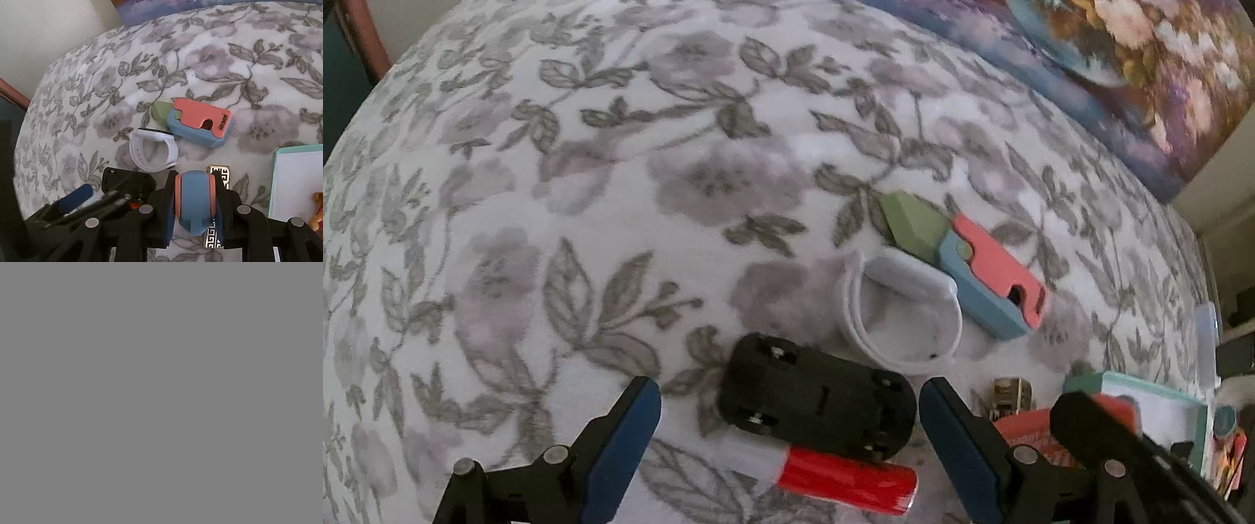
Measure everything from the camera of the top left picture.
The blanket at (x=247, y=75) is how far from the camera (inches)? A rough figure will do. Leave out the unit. 7
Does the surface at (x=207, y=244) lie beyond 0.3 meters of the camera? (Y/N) N.
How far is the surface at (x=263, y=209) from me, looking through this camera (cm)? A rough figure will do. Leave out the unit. 13
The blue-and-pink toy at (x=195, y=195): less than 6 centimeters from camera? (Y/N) N.
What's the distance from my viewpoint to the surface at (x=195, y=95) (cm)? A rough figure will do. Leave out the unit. 22
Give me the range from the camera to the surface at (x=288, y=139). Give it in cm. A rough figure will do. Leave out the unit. 14
